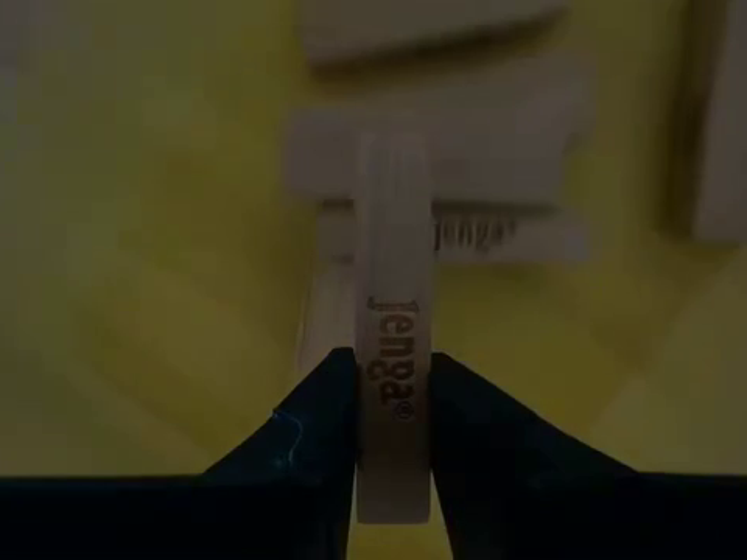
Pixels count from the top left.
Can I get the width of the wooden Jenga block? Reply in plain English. Just about 1.5 cm.
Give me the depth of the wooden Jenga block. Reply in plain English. 9.8 cm.
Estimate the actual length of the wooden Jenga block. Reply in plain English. It's about 7.9 cm long.
